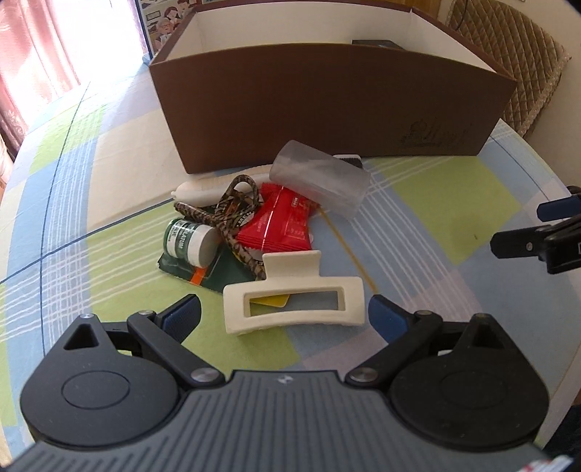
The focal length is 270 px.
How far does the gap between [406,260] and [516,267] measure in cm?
12.9

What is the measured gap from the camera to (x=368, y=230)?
0.714 feet

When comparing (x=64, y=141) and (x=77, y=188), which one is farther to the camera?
(x=64, y=141)

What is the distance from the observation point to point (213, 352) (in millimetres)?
169

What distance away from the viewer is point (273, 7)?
0.292 metres

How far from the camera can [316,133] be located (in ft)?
0.742

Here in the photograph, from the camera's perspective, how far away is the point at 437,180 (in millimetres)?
246

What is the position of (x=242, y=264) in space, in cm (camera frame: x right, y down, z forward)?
(-3.2, 2.5, 20.3)

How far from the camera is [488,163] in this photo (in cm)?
26.2

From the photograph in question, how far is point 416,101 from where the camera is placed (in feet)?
0.652

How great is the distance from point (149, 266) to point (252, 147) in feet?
0.447

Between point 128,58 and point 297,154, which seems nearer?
point 297,154

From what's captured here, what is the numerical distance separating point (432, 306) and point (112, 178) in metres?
0.337

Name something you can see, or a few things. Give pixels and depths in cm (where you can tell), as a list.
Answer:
- brown box [327, 105]: 20.0 cm
- cream hair clip [292, 298]

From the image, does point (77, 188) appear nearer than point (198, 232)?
No

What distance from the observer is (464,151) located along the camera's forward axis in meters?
0.261

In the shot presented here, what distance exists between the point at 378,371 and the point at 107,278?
22.5 centimetres

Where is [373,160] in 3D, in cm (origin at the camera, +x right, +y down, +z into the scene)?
(9.0, -7.3, 26.0)
